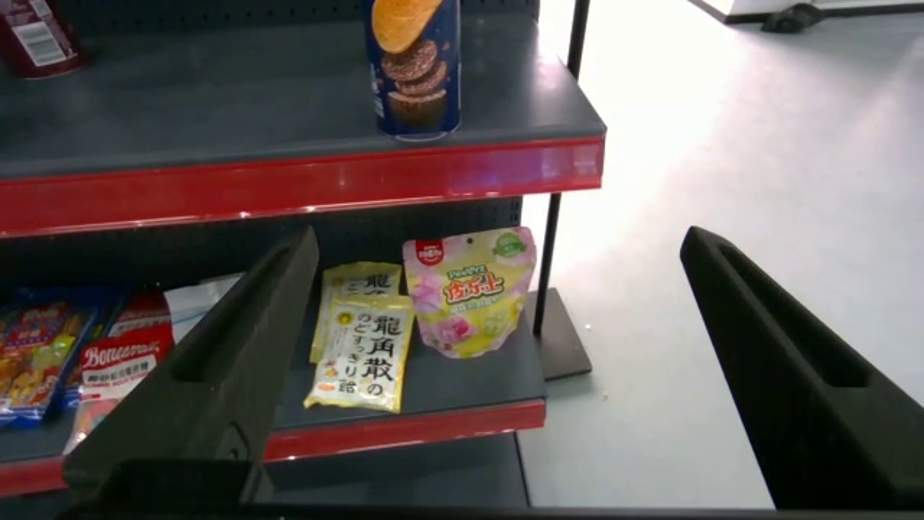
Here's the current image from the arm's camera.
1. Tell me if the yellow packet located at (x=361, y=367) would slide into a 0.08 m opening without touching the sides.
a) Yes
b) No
b
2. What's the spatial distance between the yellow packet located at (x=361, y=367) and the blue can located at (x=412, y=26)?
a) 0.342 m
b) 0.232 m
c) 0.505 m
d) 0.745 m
c
